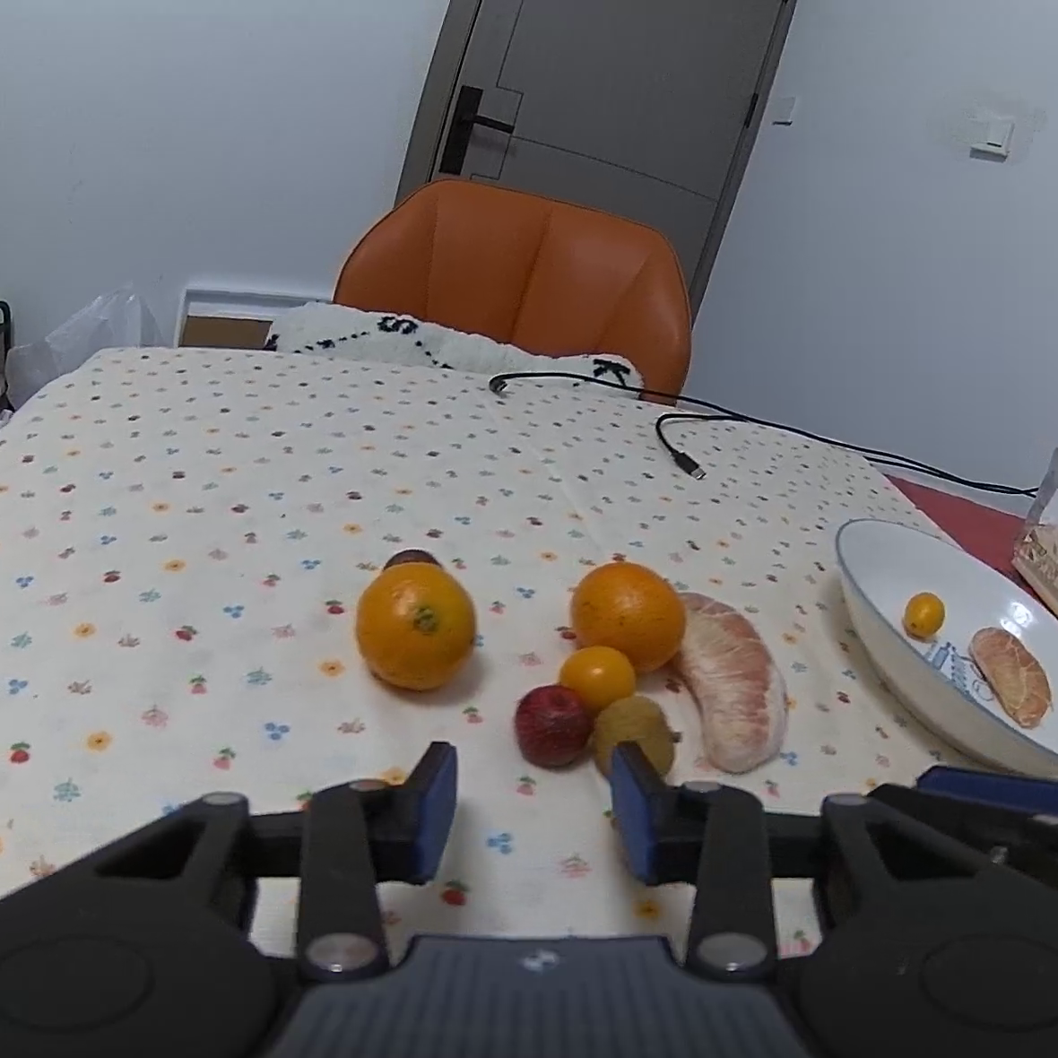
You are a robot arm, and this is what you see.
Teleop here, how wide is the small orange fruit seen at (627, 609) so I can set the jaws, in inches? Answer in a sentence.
The physical width of the small orange fruit seen at (627, 609) comes out to 1.7 inches.
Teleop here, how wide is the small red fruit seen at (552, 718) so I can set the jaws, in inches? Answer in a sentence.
The physical width of the small red fruit seen at (552, 718) comes out to 0.9 inches.
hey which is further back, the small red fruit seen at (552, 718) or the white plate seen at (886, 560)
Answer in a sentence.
Between the small red fruit seen at (552, 718) and the white plate seen at (886, 560), the greater distance from the camera belongs to the white plate.
